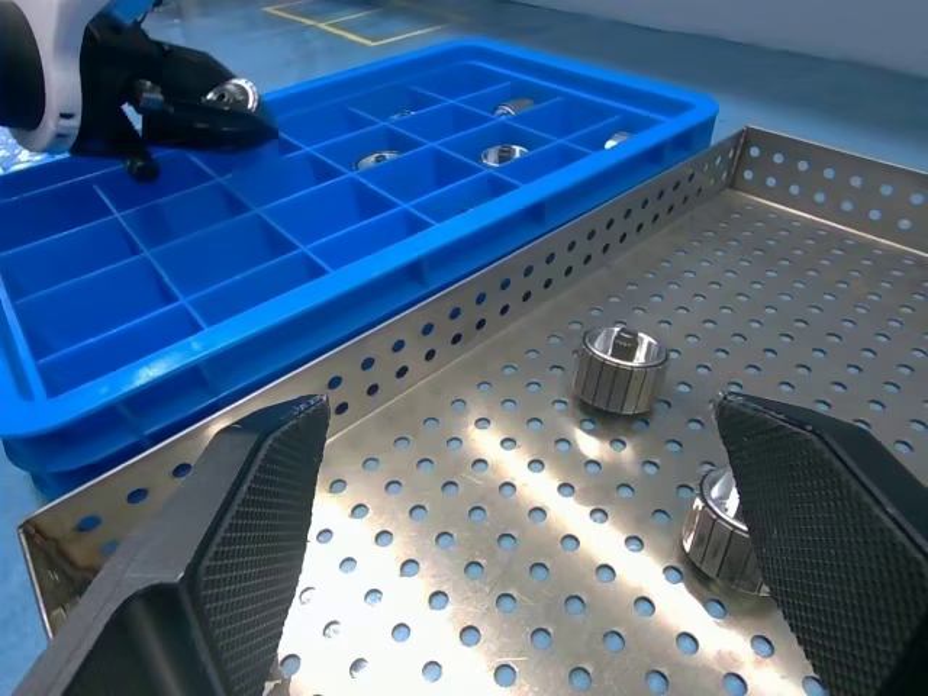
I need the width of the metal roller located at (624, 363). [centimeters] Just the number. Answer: 3.6
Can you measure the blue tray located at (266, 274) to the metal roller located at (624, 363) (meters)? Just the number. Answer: 0.172
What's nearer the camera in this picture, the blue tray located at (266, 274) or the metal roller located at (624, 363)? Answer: metal roller
